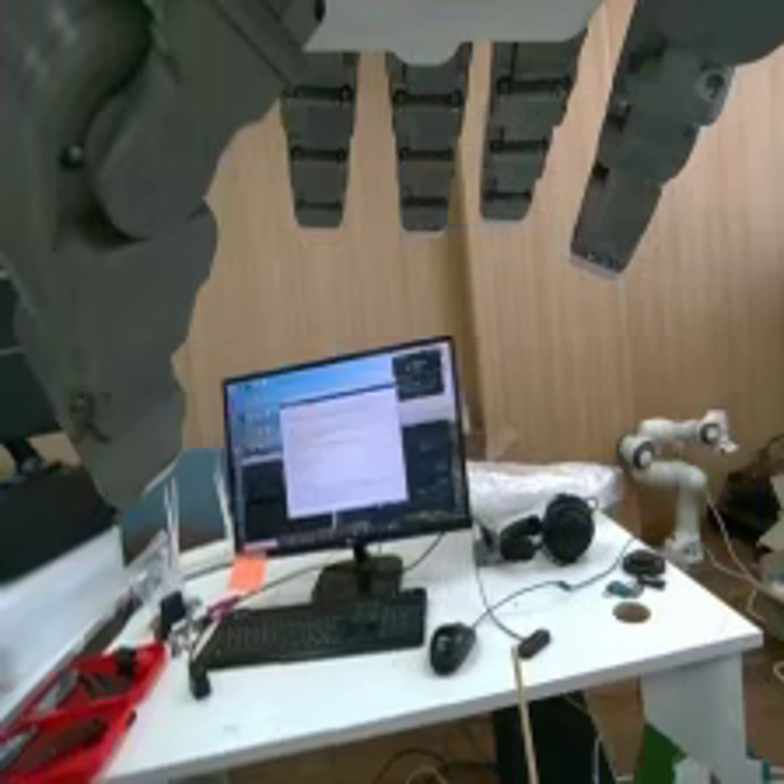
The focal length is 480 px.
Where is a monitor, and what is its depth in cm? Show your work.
Location: (358, 449)
Edge pixels: (228, 471), (462, 450)
Span in the image = sqrt((462 - 228)^2 + (471 - 450)^2) = 235 px
Physical span: about 53.7 cm
Depth = focal length * physical span / span in the image = 480 * 53.7 / 235 = 109.7 cm
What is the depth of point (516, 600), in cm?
92.7
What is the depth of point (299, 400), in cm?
110.1
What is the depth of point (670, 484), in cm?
250.2
